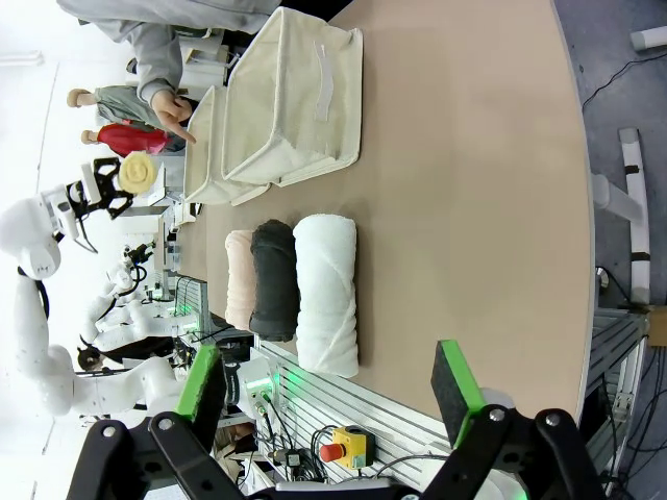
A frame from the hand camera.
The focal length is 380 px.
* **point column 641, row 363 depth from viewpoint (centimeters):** 70
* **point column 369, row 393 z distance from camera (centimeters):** 73
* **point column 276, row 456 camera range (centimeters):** 102
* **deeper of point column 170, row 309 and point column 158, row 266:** point column 158, row 266
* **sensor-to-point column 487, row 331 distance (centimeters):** 34
